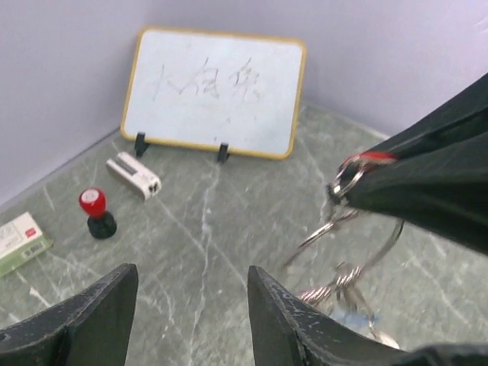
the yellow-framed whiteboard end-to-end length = 300mm.
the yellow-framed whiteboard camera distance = 644mm.
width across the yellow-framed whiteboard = 213mm.
